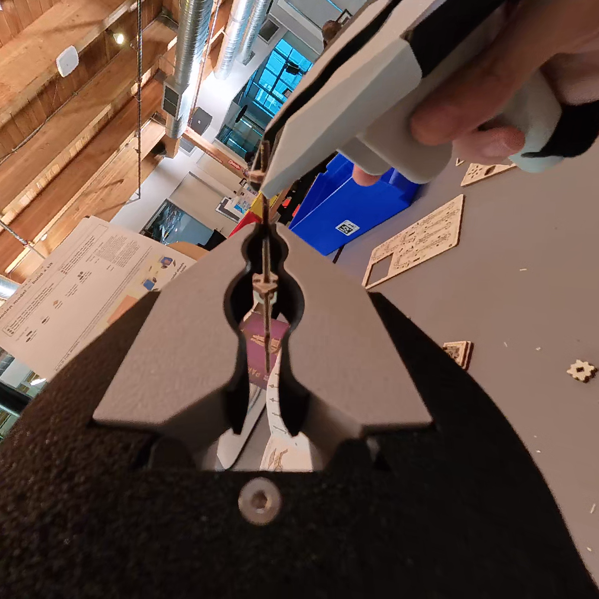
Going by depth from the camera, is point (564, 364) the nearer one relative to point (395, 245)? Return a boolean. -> true
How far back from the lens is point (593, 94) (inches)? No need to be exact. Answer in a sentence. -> Point (593, 94) is at a depth of 6 in.
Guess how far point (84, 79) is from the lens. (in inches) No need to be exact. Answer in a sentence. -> The distance between the lens and point (84, 79) is 152 in.
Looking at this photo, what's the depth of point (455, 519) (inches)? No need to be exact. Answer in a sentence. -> Measured from the camera, point (455, 519) is 2 in away.
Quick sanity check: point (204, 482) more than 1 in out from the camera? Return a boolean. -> true
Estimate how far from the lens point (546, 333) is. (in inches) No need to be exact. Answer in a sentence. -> The distance from the camera to point (546, 333) is 10 in.
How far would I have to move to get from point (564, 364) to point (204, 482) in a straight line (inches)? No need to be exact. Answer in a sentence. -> A straight line from point (564, 364) to point (204, 482) would be 10 in long.
